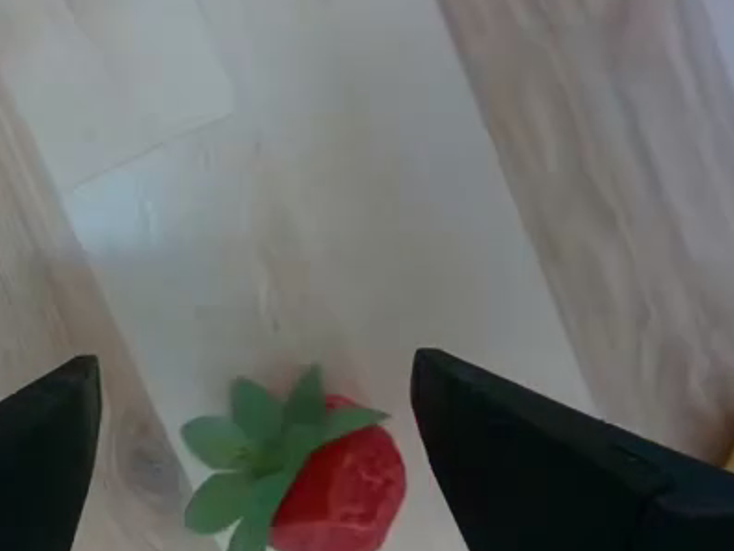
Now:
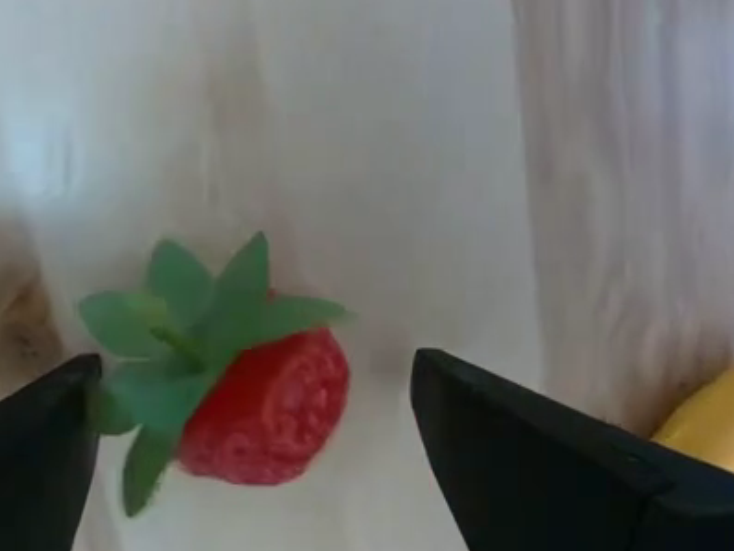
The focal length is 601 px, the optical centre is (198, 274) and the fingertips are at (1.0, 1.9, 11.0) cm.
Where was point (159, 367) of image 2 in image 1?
[245, 474]
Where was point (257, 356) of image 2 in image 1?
[324, 453]
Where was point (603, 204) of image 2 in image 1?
[614, 268]
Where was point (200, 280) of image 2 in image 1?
[270, 408]
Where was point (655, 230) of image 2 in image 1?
[670, 281]
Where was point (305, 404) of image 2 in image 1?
[374, 490]
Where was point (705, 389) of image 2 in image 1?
out of view
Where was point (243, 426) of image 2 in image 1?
[319, 511]
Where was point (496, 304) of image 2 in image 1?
[537, 370]
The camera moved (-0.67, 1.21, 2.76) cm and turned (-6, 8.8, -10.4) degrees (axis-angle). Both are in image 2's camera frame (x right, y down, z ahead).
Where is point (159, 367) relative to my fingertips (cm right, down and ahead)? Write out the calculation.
Match in image 1: (245, 474)
Lens distortion: small
Corrected for the turn = (245, 474) rotated by (6, -8.8, 10.4) degrees = (123, 404)
Parallax in y = 404 - 367 = 37 px
Pixels from centre = 404 - 274 = 130 px
Depth = (focal length × move down - pixels from centre × move ahead) / parallax = (601 × 1.21 - 130 × 2.76) / 37 = (727.21 - 358.8) / 37 = 368.41 / 37 = 10.0 cm
Right of the camera = (x - centre x) × depth / focal length = (159 - 198) × 10.0 / 601 = -0.6 cm
Down from the camera = (y - centre y) × depth / focal length = (367 - 274) × 10.0 / 601 = 1.5 cm
From the fingertips = (right, down, depth) - fingertips = (-0.6, 1.5, 10.0) - (1.0, 1.9, 11.0) = (-1.6, -0.4, -1.0) cm
Between the fingers? yes
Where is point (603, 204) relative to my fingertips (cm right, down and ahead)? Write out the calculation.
Match in image 1: (614, 268)
Lens distortion: small
Corrected for the turn = (614, 268) rotated by (6, -8.8, 10.4) degrees = (490, 269)
Parallax in x = 490 - 603 = -113 px
Pixels from centre = 490 - 198 = 292 px
Depth = (focal length × move right - pixels from centre × move ahead) / parallax = (601 × (-0.67) - 292 × 2.76) / (-113) = (-402.67 - 805.92) / (-113) = -1208.59 / (-113) = 10.7 cm
Right of the camera = (x - centre x) × depth / focal length = (603 - 198) × 10.7 / 601 = 7.2 cm
Down from the camera = (y - centre y) × depth / focal length = (204 - 274) × 10.7 / 601 = -1.2 cm
From the fingertips = (right, down, depth) - fingertips = (7.2, -1.2, 10.7) - (1.0, 1.9, 11.0) = (6.2, -3.1, -0.3) cm
Between the fingers? no
